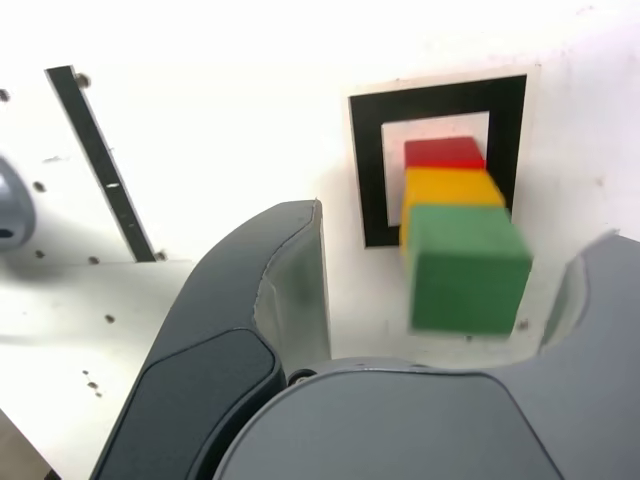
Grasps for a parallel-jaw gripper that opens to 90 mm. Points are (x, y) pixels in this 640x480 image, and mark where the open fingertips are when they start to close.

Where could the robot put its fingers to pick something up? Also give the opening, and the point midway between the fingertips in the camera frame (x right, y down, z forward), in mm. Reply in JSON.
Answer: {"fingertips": [[395, 300], [531, 195]], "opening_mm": 73, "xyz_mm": [59, 5, 165]}

